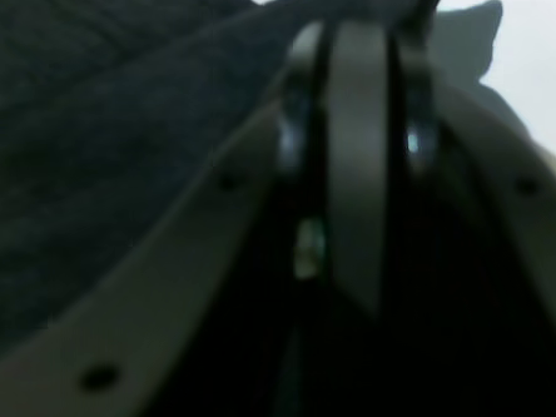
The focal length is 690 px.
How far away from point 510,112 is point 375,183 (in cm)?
6.7

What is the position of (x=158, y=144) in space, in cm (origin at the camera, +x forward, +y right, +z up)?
(16.2, -2.7, 1.5)

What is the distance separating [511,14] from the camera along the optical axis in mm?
141

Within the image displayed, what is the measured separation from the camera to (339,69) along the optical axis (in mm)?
98

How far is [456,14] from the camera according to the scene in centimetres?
14.5

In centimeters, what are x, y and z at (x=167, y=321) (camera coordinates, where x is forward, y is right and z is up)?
(6.8, -1.0, -1.0)

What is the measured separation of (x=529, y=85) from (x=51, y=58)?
0.365ft

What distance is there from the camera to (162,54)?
0.522 feet

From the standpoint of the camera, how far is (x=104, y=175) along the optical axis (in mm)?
168

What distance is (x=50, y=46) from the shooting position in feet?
0.555

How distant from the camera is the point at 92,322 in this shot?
0.069 meters

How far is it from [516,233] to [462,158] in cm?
1.8

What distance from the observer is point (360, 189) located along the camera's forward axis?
9.1cm

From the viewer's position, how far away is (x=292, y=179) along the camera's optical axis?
3.63 inches

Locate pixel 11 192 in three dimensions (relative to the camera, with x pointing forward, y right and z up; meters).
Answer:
(0.177, -0.063, 0.005)

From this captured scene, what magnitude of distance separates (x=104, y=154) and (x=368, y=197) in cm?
9.3
